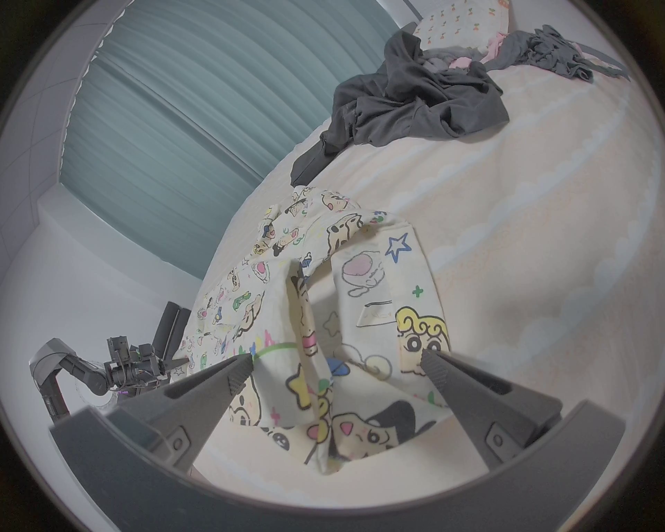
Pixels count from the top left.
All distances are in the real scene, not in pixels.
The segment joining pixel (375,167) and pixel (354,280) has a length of 17.2 centimetres.
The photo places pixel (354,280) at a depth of 14.1 centimetres.
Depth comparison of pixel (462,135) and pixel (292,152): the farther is pixel (292,152).
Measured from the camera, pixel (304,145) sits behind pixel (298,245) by 52.9 centimetres.
